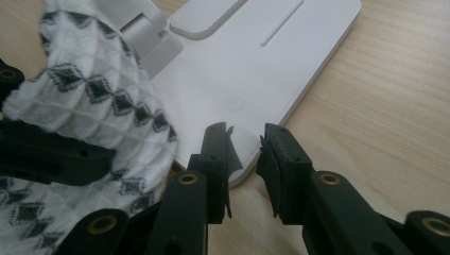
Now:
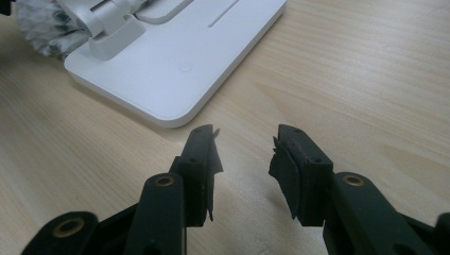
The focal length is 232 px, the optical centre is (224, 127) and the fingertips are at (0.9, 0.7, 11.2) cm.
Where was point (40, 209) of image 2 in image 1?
out of view
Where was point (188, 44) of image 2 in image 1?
[237, 69]
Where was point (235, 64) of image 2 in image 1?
[298, 100]
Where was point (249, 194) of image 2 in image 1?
out of view
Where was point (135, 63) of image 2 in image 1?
[172, 93]
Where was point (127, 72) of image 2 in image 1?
[163, 107]
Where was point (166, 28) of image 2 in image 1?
[208, 45]
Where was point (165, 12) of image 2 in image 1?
[207, 24]
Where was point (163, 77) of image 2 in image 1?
[208, 116]
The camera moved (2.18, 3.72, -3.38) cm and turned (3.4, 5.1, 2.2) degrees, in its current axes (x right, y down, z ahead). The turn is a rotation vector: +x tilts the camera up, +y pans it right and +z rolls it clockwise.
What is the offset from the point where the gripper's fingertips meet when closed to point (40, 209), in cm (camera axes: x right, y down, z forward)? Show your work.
Same point in image 1: out of view, so can't triangulate
Estimated depth ≈ 13.0 cm
Right of the camera = (x - centre x) · depth / focal length = (40 - 224) · 13.0 / 232 = -10.3 cm
Down from the camera = (y - centre y) · depth / focal length = (209 - 127) · 13.0 / 232 = 4.6 cm
From the fingertips = (right, down, depth) - fingertips = (-10.3, 4.6, 13.0) - (0.9, 0.7, 11.2) = (-11.2, 3.9, 1.8) cm
Between the fingers? no
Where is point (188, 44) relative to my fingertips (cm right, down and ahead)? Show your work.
Same point in image 1: (237, 69)
Lens distortion: small
With the camera's turn undone = (237, 69) rotated by (-3.4, -5.1, -2.2) degrees = (214, 83)
Shift in y = 83 - 44 = 39 px
Pixels from centre = 83 - 127 = -44 px
Depth = (focal length · move down - pixels from centre · move ahead) / shift = (232 · 3.72 - (-44) · (-3.38)) / 39 = (863.04 - 148.72) / 39 = 714.32 / 39 = 18.3 cm
Right of the camera = (x - centre x) · depth / focal length = (188 - 224) · 18.3 / 232 = -2.8 cm
Down from the camera = (y - centre y) · depth / focal length = (44 - 127) · 18.3 / 232 = -6.5 cm
From the fingertips = (right, down, depth) - fingertips = (-2.8, -6.5, 18.3) - (0.9, 0.7, 11.2) = (-3.7, -7.2, 7.1) cm
Between the fingers? no
